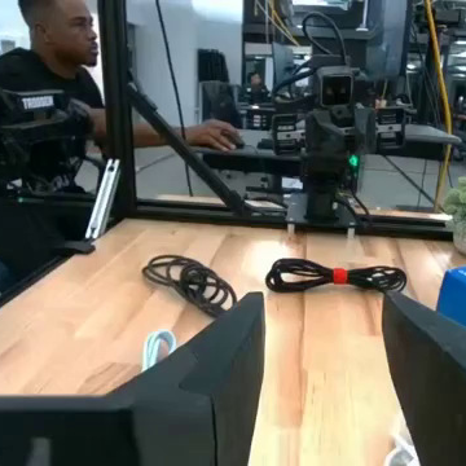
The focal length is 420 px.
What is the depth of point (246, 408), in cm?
7.8
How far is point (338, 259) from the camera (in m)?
0.654
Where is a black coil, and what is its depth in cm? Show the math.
Position in the image: (198, 285)
Edges: (183, 297), (201, 264)
Span in the image = sqrt((201 - 183)**2 + (297 - 264)**2) = 38 px
Real span ~ 4.8 cm
Depth = focal length * real span / span in the image = 420 * 4.8 / 38 = 53.1 cm
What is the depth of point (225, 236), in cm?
72.2
